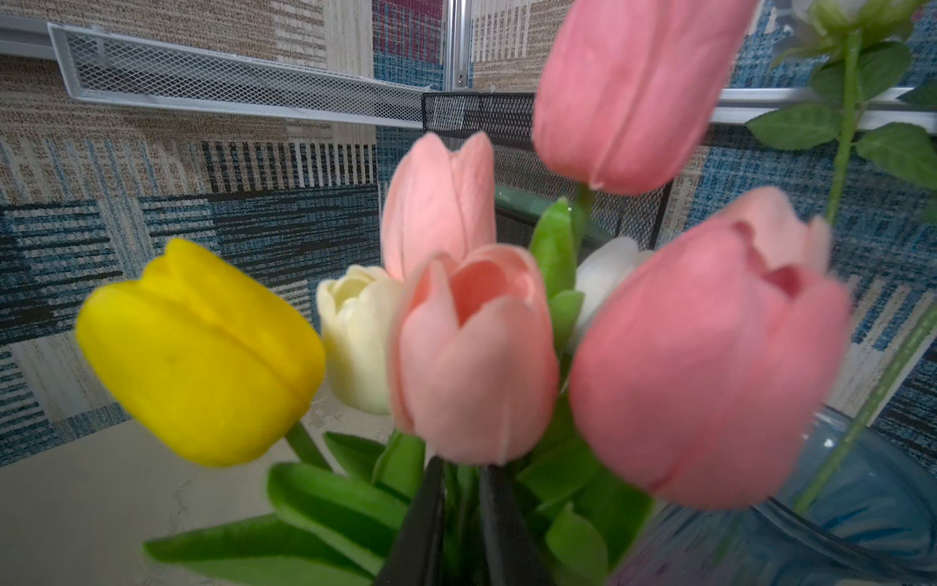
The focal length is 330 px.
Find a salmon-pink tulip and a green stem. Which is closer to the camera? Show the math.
Salmon-pink tulip: pixel (642, 57), depth ≈ 5.6 cm
Green stem: pixel (841, 159), depth ≈ 19.5 cm
Depths: 5.6 < 19.5
Closer to the camera: salmon-pink tulip
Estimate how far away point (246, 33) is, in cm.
41.5
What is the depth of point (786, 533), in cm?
13.7
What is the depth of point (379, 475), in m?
0.09
